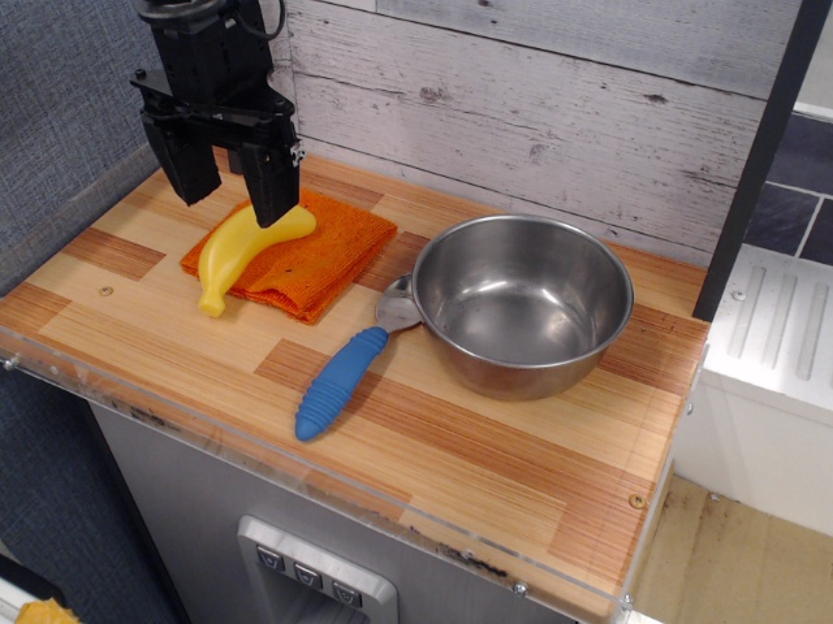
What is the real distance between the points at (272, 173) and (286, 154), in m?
0.014
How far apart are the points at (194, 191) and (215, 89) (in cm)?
7.9
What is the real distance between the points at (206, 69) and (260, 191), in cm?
6.1
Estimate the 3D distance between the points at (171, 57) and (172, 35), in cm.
1.3
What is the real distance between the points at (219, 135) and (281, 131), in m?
0.043
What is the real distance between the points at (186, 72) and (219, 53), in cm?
1.7
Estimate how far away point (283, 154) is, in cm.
37.4
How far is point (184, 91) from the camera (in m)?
0.377
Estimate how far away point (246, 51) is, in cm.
37.9
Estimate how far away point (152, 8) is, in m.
0.347
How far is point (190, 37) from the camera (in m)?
0.351
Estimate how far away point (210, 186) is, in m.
0.442
